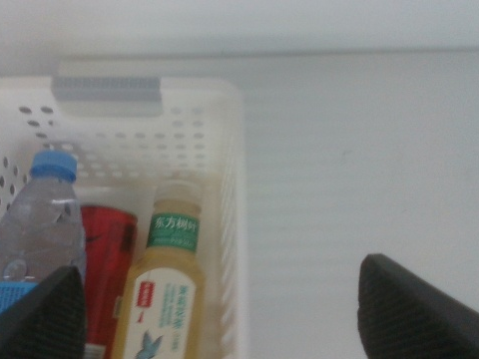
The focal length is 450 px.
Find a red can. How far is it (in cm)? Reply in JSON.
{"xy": [106, 264], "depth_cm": 33.4}
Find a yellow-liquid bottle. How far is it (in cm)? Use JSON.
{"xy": [166, 279], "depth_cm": 31.0}
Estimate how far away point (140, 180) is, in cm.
41.0
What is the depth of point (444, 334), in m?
0.080
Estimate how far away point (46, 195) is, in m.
0.323
